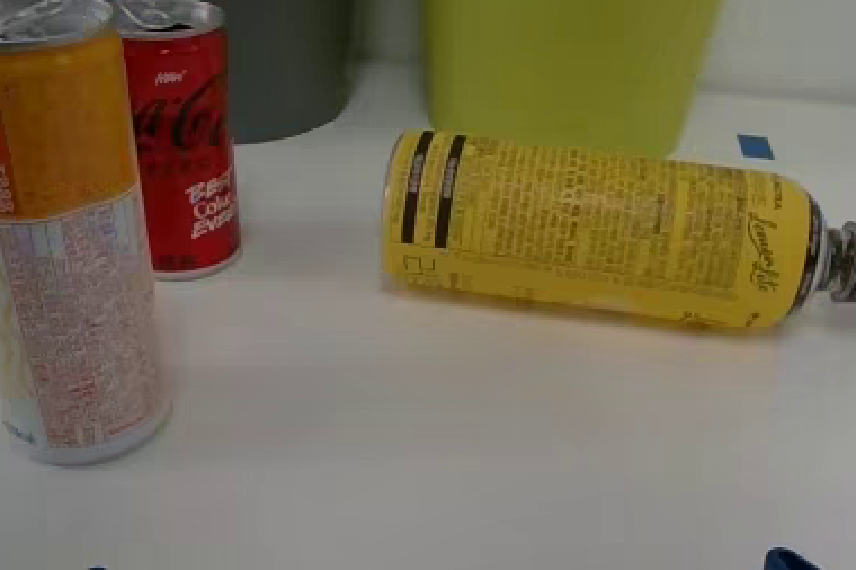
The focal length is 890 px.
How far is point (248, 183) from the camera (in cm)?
45.9
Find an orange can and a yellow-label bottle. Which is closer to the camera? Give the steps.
Orange can: at (43, 226), depth ≈ 23.1 cm
Yellow-label bottle: at (611, 230), depth ≈ 33.4 cm
Comparison: 23.1 < 33.4
Answer: orange can
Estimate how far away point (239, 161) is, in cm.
48.4
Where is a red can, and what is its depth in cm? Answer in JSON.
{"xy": [188, 136], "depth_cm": 34.4}
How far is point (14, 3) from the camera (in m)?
0.235
